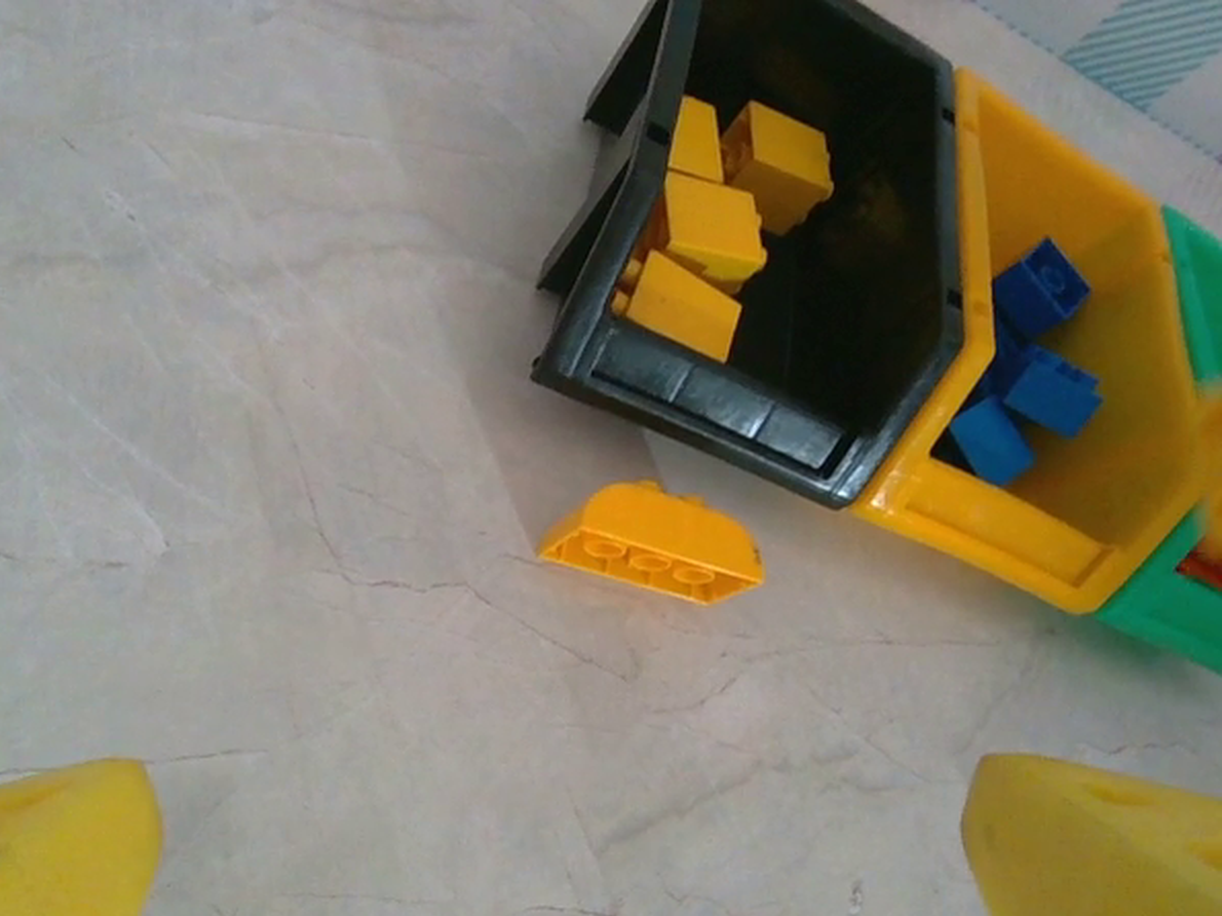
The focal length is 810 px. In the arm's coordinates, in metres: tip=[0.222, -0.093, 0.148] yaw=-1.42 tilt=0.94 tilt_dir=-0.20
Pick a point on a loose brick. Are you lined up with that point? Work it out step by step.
Loose brick: at (652, 543)
Going straight down, the gripper lands at: (329, 825)
Offset right in the image ≈ 0.077 m
Offset up in the image ≈ 0.075 m
Image right, in the arm's axes = (cos(yaw), sin(yaw)) = (cos(-1.42), sin(-1.42)) = (0.150, -0.989)
Image up, in the arm's axes = (-sin(yaw), cos(yaw)) = (0.989, 0.150)
Move = offset right * image right + offset up * image up = 0.077 * (0.150, -0.989) + 0.075 * (0.989, 0.150) = (0.086, -0.065) m
Target = tip + move = (0.222, -0.093) + (0.086, -0.065) = (0.308, -0.158) m
Distance to move = sqrt(0.086^2 + (-0.065)^2) = 0.108 m
Lined up (within 0.02 m)? 0.108 >= 0.02, so no
